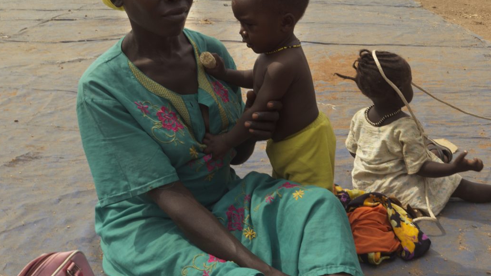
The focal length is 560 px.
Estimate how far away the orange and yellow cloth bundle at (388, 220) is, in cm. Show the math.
Edges: (335, 186), (428, 249)
True span ≈ 37.8 cm
Apparent span = √((428 − 335)² + (249 − 186)²) = 112 px
Distance from the camera = focal length × true span ÷ apparent span = 560 × 37.8 ÷ 112 = 189.0 cm
